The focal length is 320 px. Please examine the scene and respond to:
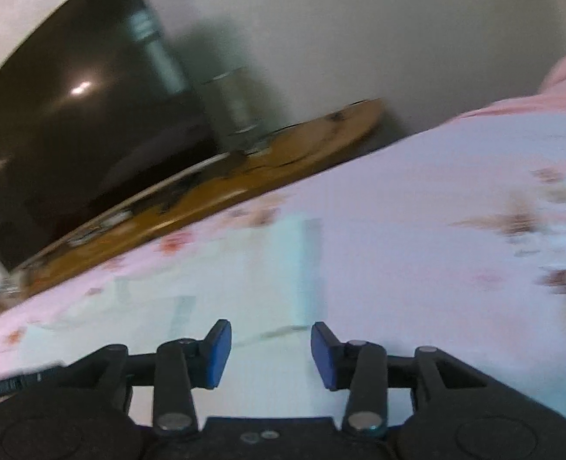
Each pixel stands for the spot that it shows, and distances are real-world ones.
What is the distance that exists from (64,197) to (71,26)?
0.564 meters

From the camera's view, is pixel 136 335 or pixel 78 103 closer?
pixel 136 335

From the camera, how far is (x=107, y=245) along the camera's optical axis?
2.980 ft

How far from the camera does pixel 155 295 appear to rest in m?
0.353

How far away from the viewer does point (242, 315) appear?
0.268m

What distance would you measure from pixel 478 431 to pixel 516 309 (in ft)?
0.559

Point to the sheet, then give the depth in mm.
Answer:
[453,227], 263 mm

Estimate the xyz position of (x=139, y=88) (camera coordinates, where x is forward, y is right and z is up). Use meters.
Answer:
(0.775, -0.391, 0.400)

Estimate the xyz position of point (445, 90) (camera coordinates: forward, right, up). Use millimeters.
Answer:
(1006, 596, 522)

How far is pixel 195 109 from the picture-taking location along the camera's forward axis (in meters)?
0.821

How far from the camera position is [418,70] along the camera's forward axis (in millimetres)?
978

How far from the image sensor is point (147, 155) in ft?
2.867

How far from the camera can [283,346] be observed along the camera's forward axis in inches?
8.79

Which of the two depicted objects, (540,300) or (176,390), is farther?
(540,300)

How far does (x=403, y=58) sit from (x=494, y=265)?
101.4 cm

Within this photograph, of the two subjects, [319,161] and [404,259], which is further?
[319,161]

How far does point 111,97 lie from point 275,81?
530 mm

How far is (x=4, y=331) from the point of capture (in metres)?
0.481
